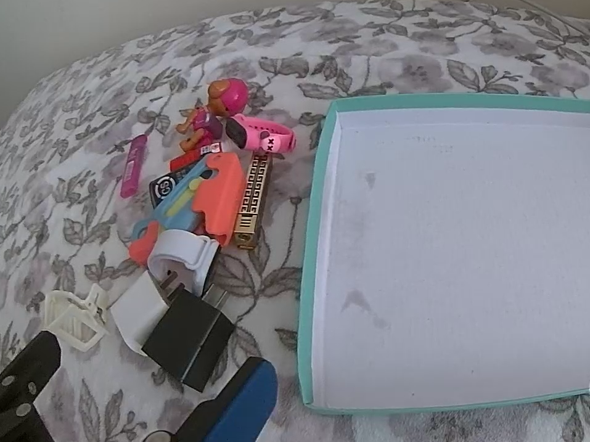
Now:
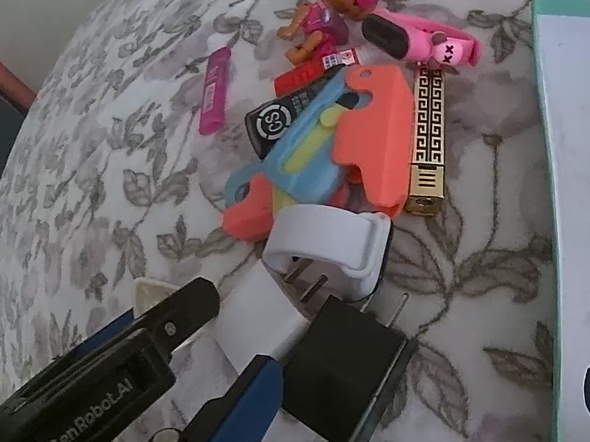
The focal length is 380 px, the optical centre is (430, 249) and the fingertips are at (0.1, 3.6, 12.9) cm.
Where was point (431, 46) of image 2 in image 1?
[260, 140]
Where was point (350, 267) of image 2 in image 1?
[188, 263]
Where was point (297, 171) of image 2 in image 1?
[172, 216]
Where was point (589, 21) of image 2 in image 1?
[376, 112]
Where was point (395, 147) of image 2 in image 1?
[225, 201]
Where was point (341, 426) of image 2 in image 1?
[177, 366]
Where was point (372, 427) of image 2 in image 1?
[203, 380]
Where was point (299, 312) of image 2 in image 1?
[163, 301]
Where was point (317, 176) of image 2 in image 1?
[182, 219]
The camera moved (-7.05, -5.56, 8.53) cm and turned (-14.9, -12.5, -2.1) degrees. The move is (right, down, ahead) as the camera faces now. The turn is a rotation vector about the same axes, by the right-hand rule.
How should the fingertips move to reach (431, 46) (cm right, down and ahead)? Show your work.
Match in image 1: (260, 140)
Lens distortion: too large to triangulate
Depth: about 16.7 cm
Right of the camera: about 0.1 cm
Down from the camera: about -9.9 cm
From the fingertips = (right, down, depth) - fingertips = (0.1, -9.9, 16.7) - (0.1, 3.6, 12.9) = (0.0, -13.5, 3.8) cm
Between the fingers? no
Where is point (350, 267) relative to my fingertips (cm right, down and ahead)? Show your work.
Match in image 1: (188, 263)
Lens distortion: large, but it has little effect on this depth
With the camera's turn undone = (188, 263) rotated by (14.9, 12.5, 2.1) degrees = (289, 159)
Shift in y = 159 - 267 = -108 px
Pixels from centre = 159 - 249 = -90 px
Depth = (focal length * move down - pixels from centre * move ahead) / shift = (380 * (-5.56) - (-90) * 8.53) / (-108) = (-2112.8 - (-767.7)) / (-108) = -1345.1 / (-108) = 12.5 cm
Right of the camera = (x - centre x) * depth / focal length = (350 - 430) * 12.5 / 380 = -2.6 cm
Down from the camera = (y - centre y) * depth / focal length = (267 - 249) * 12.5 / 380 = 0.6 cm
From the fingertips = (right, down, depth) - fingertips = (-2.6, 0.6, 12.5) - (0.1, 3.6, 12.9) = (-2.7, -3.0, -0.4) cm
Between the fingers? no
